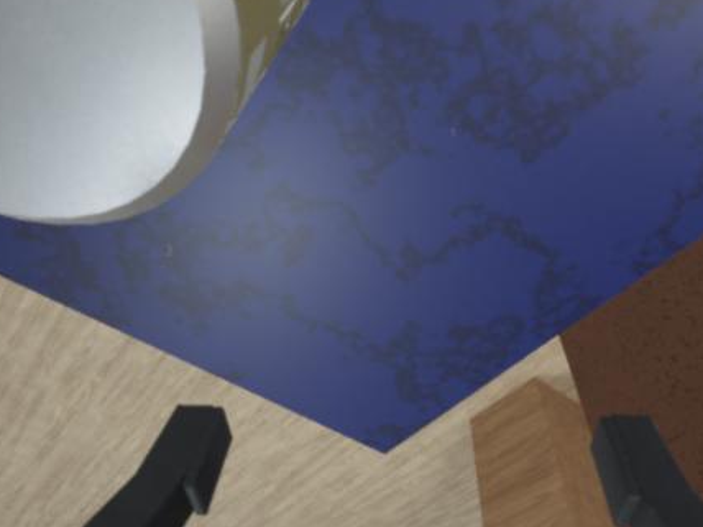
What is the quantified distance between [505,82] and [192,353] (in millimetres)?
202

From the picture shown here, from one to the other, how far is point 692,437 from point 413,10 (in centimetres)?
47.2

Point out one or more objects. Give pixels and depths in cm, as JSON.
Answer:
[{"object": "can", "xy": [76, 30], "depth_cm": 7.5}]

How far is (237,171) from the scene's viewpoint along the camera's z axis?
21.2cm

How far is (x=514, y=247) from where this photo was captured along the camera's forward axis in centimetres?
22.3

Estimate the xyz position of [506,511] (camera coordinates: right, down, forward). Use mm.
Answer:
(374, 596, 1222)

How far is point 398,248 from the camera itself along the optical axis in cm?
22.9

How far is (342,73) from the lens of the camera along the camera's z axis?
18.4cm

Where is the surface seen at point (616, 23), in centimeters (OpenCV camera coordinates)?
(8.8, -7.9, 16.6)

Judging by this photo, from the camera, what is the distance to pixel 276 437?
63.99 inches

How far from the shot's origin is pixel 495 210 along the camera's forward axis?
0.213 meters

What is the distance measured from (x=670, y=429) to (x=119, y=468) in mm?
1768

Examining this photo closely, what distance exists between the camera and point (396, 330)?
0.853 feet

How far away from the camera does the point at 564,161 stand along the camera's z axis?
197 mm
